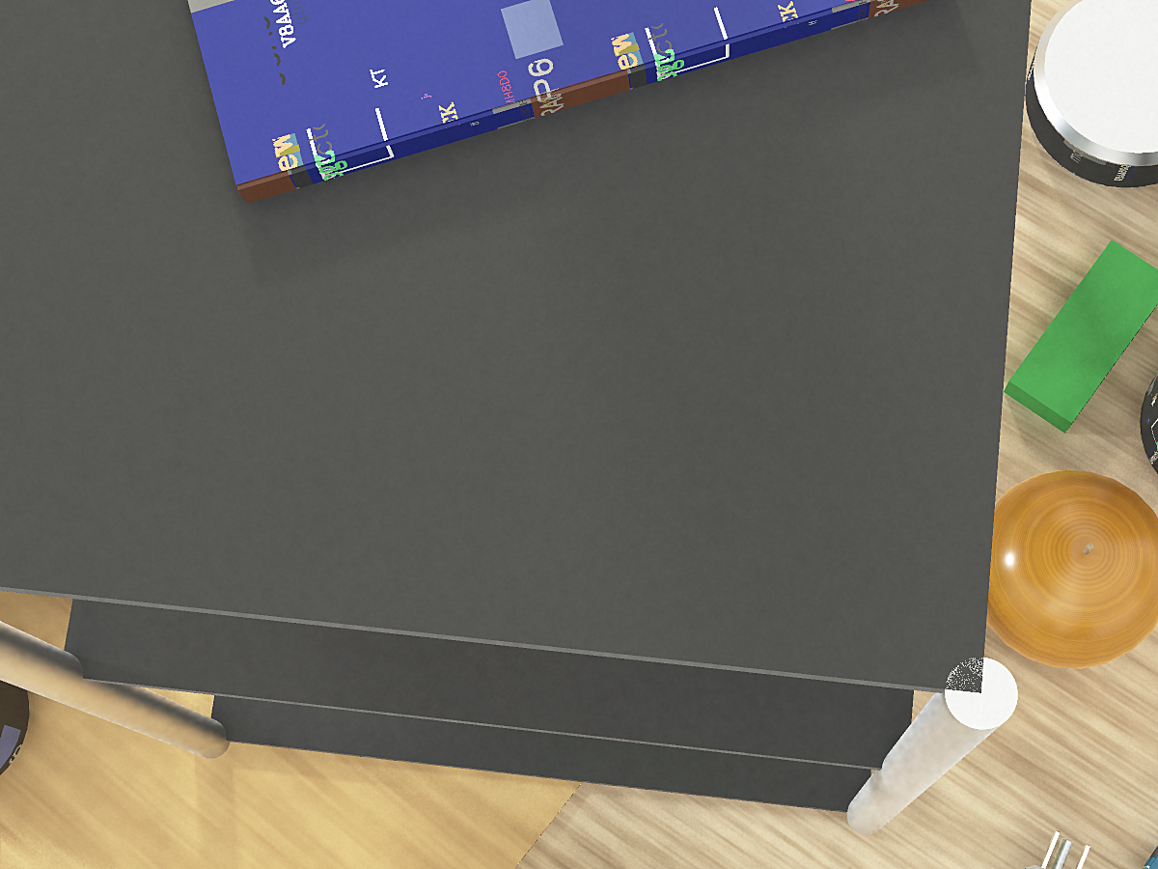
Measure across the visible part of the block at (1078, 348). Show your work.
True span ≈ 8.0 cm
Opposite edges: (1033, 412), (1142, 259)
Apparent span = √((1142 - 1033)² + (412 - 259)²) = 188 px
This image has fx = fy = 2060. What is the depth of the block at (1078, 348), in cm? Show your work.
Depth = focal length × true span / apparent span = 2060 × 8.0 / 188 = 87.7 cm
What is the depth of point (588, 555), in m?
0.468
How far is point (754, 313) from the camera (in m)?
0.480
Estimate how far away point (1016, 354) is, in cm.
88.7
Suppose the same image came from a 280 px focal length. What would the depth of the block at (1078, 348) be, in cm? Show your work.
Depth = focal length × true span / apparent span = 280 × 8.0 / 188 = 11.9 cm
